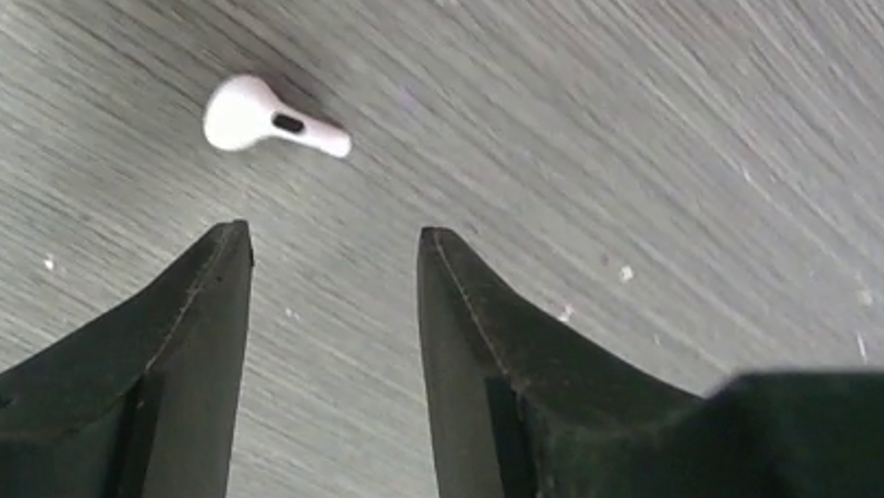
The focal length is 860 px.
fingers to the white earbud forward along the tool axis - 1.3 in.
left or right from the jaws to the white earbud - Left.
